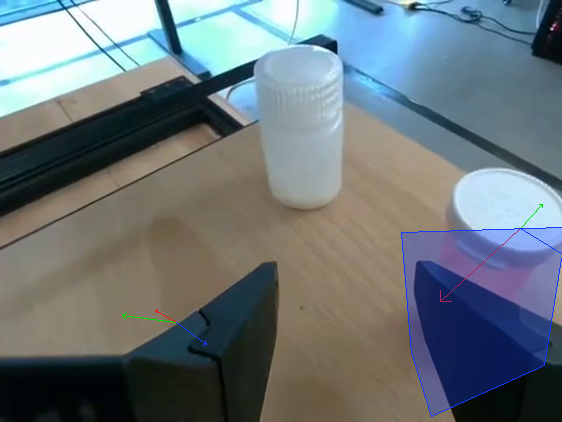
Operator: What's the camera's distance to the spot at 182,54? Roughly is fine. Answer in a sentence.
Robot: Relative to the camera, the spot at 182,54 sits at a depth of 92 inches.
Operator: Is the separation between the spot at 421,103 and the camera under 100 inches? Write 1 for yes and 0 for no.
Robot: 1
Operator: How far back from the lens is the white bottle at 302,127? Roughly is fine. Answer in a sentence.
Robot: In this image, the depth of the white bottle at 302,127 is roughly 6 inches.
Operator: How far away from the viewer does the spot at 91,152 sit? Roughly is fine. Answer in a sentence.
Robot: Relative to the camera, the spot at 91,152 sits at a depth of 17 inches.
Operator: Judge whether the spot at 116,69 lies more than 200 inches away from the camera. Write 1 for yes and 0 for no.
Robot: 0
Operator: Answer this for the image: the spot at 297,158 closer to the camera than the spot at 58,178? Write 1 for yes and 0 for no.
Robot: 1
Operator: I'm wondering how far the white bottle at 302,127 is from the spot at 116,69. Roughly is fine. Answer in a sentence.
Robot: The distance from the spot at 116,69 to the white bottle at 302,127 is 97 inches.
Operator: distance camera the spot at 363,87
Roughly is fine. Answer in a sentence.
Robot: The scene depth at the spot at 363,87 is 78 inches.
